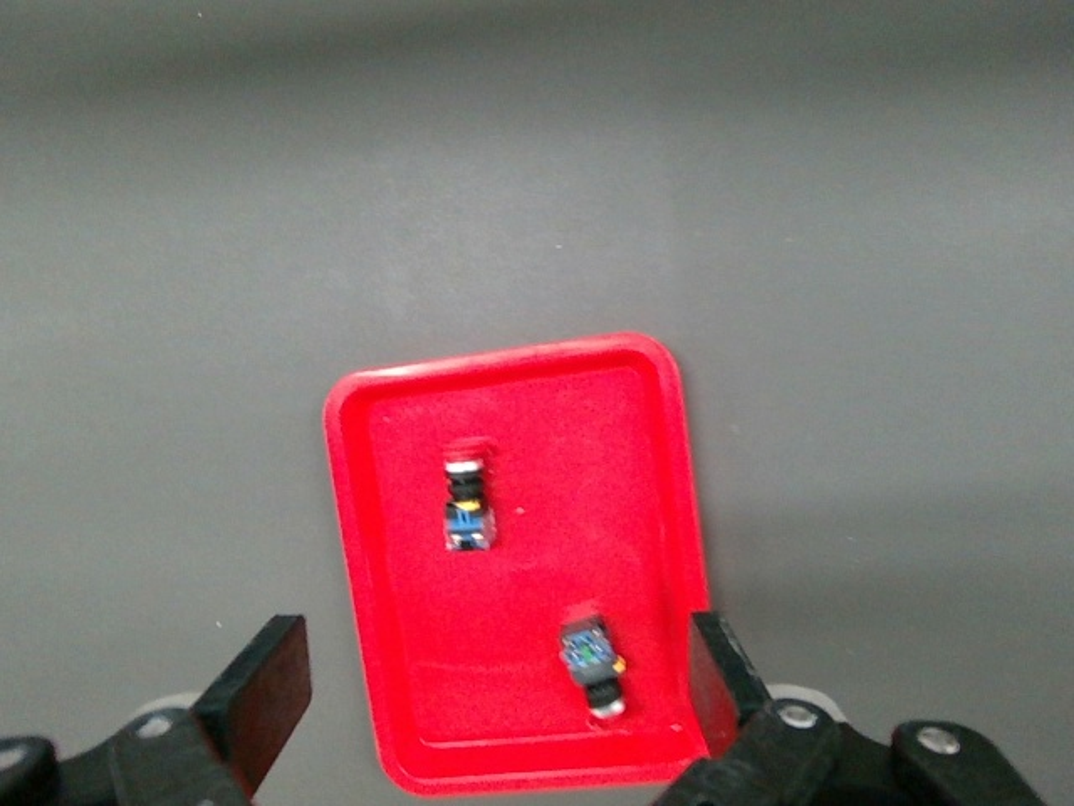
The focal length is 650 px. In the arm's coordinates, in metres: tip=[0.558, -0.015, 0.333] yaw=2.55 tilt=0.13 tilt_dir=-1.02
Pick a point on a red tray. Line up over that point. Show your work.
Red tray: at (554, 420)
Where the gripper would land: (582, 476)
Gap right in the picture ≈ -0.020 m
Gap up in the picture ≈ 0.043 m
Picture right, in the arm's axes = (cos(yaw), sin(yaw)) = (cos(2.55), sin(2.55)) = (-0.830, 0.558)
Picture up, in the arm's axes = (-sin(yaw), cos(yaw)) = (-0.558, -0.830)
Move = gap right × picture right + gap up × picture up = -0.020 × (-0.830, 0.558) + 0.043 × (-0.558, -0.830) = (-0.007, -0.047) m
Goal = tip + move = (0.558, -0.015) + (-0.007, -0.047) = (0.551, -0.062) m
Distance to move = √((-0.007)² + (-0.047)²) = 0.048 m
Lined up before the move (within 0.02 m)? 0.048 ≥ 0.02, so no
